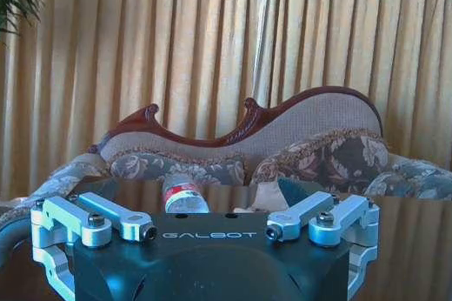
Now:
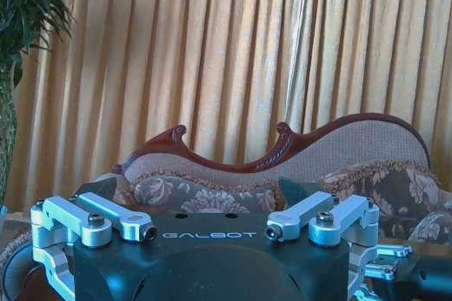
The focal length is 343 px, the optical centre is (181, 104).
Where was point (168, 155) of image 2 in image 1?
[142, 133]
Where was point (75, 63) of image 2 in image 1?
[44, 47]
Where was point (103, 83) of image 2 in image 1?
[75, 65]
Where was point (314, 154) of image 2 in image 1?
[279, 126]
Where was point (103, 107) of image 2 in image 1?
[75, 89]
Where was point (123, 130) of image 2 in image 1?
[97, 112]
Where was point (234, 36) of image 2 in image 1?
[202, 15]
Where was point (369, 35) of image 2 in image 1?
[330, 12]
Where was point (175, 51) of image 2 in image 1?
[145, 32]
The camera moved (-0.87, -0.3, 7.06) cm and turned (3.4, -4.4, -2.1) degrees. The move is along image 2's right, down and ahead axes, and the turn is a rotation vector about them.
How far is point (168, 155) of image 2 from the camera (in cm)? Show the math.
In image 1: (142, 133)
Lens distortion: small
With the camera's turn undone = (142, 133) rotated by (-3.4, 4.4, 2.1) degrees = (167, 152)
Disparity in y = 152 - 155 = -3 px, too small to triangulate
Depth by eye ≈ 183.3 cm
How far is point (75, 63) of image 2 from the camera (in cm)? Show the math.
In image 1: (44, 47)
Lens distortion: small
With the camera's turn undone = (44, 47) rotated by (-3.4, 4.4, 2.1) degrees = (76, 65)
Disparity in y = 65 - 63 = 2 px, too small to triangulate
Depth by eye ≈ 243.6 cm
